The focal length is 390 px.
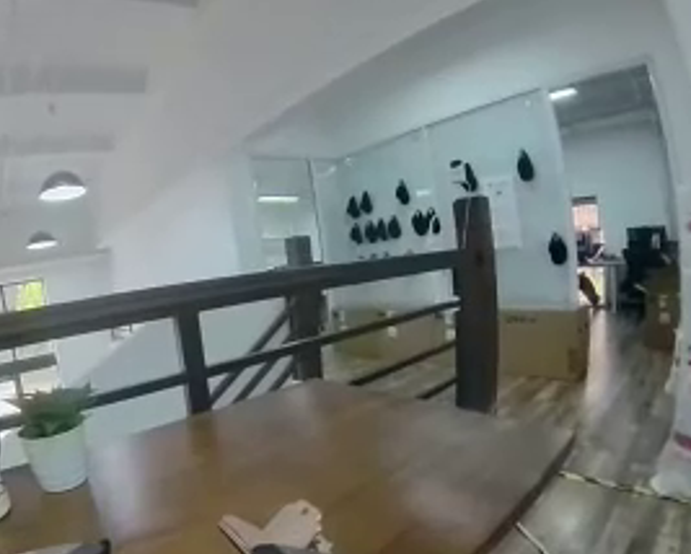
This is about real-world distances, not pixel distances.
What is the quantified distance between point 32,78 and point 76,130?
3.792ft

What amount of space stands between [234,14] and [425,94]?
1.885 m

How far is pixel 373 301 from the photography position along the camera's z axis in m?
4.595

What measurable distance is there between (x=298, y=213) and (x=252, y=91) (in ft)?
6.017

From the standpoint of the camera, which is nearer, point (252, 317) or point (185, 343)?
point (185, 343)

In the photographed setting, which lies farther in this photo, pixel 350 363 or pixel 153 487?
pixel 350 363

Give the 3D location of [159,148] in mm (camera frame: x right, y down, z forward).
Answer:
(-1972, -1538, 4109)

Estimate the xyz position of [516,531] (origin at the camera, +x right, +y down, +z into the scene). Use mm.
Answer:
(723, 901, 1375)

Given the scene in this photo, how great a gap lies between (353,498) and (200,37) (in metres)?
3.986

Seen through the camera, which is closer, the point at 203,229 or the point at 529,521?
the point at 529,521

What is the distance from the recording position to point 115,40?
325.5 centimetres

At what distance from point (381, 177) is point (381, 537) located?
444.4 centimetres

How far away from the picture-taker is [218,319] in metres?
2.603

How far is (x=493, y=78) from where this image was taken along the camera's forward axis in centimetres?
356.0

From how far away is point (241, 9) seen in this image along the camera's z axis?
2900mm

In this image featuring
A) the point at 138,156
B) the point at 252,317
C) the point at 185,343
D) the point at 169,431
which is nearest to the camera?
the point at 169,431

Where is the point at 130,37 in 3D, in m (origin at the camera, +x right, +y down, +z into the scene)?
(-1.853, -2.489, 3.318)

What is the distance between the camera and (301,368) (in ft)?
9.963

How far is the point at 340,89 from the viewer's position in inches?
103.81

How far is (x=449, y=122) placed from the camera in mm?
4041

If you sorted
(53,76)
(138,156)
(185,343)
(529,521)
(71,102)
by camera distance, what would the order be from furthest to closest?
(138,156) → (71,102) → (53,76) → (529,521) → (185,343)

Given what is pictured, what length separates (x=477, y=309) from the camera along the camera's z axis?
200.9 cm

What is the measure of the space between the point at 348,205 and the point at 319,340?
3.819 meters
